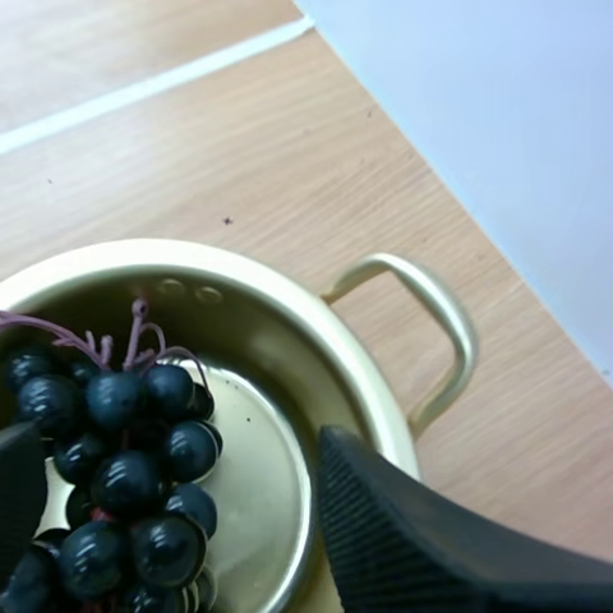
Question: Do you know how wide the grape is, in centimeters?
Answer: Around 2.1 centimetres

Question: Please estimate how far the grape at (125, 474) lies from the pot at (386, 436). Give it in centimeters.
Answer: Around 7.9 centimetres

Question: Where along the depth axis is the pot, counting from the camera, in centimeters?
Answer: Around 14.6 centimetres

